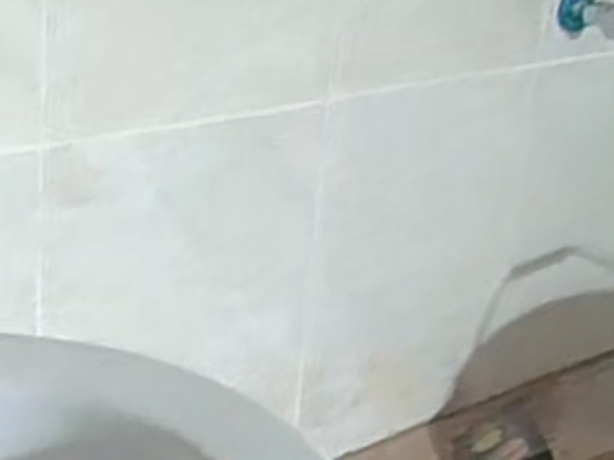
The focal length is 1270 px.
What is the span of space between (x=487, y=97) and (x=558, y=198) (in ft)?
0.517

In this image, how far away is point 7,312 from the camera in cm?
87.6

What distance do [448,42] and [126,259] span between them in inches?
13.78

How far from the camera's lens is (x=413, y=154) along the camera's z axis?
3.582ft

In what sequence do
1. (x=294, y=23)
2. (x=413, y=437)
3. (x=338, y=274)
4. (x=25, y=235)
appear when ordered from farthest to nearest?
(x=413, y=437), (x=338, y=274), (x=294, y=23), (x=25, y=235)

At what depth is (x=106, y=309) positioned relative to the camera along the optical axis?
931mm

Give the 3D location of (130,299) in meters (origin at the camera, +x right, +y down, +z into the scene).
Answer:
(-0.130, 0.051, 0.946)

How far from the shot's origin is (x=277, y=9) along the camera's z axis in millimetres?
953

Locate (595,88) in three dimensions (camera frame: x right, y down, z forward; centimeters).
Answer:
(27.6, -13.5, 120.0)

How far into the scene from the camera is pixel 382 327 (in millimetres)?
1160

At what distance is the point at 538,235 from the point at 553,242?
2.3 cm

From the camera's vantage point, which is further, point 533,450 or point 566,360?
point 566,360

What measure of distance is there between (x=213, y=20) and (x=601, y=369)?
2.286ft

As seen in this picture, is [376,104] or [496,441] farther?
[496,441]

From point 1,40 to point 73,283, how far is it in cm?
18.5

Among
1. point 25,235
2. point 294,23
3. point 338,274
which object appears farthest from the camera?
point 338,274

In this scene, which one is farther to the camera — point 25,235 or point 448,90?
point 448,90

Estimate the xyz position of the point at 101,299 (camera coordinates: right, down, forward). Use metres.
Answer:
(-0.148, 0.050, 0.928)

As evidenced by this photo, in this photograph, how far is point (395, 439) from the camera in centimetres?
122.5

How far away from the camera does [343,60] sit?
1.018 metres

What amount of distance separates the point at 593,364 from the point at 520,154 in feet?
1.103

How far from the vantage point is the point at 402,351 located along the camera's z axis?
1.189m

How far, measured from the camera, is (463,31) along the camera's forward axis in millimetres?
1101
